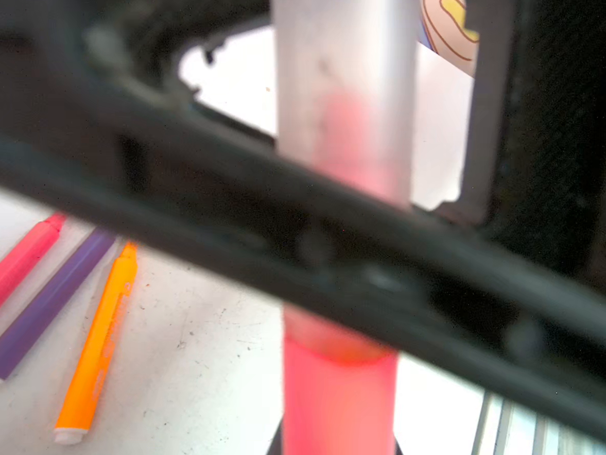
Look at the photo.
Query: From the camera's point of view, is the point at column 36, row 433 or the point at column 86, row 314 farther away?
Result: The point at column 86, row 314.
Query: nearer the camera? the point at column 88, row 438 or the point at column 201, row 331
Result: The point at column 88, row 438.
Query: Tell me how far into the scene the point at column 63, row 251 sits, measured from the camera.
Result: Around 24.9 centimeters.
